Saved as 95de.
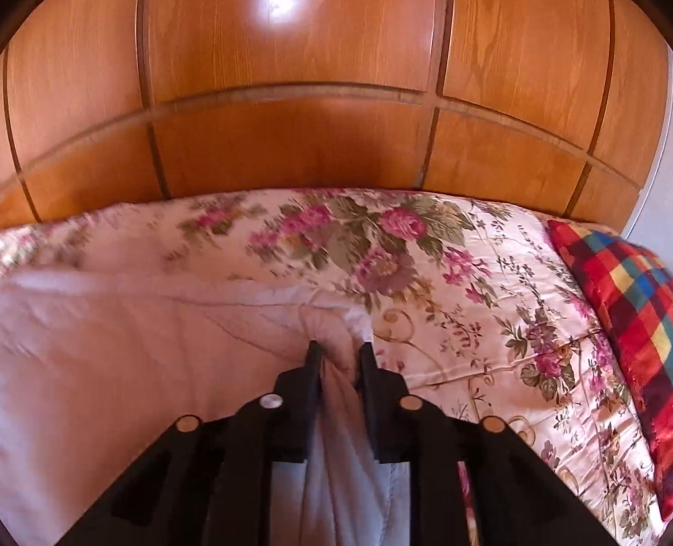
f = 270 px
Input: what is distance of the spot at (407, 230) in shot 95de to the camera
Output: roughly 29.5 cm
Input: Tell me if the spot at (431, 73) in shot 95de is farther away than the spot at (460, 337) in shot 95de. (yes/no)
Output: yes
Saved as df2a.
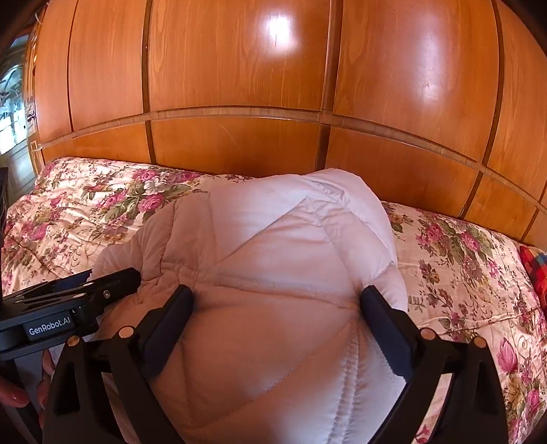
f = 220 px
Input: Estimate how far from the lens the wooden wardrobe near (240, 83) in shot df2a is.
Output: roughly 33.5 cm
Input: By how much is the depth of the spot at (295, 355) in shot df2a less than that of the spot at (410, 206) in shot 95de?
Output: 24.2 cm
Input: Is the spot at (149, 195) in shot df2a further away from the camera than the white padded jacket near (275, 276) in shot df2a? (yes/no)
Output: yes
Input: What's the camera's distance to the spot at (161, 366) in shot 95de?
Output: roughly 14.3 cm
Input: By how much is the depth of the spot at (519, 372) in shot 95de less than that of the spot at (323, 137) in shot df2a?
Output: 19.0 cm
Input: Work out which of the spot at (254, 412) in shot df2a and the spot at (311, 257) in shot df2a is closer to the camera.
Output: the spot at (254, 412) in shot df2a
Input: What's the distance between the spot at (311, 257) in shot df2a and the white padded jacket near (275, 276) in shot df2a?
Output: roughly 2.3 cm
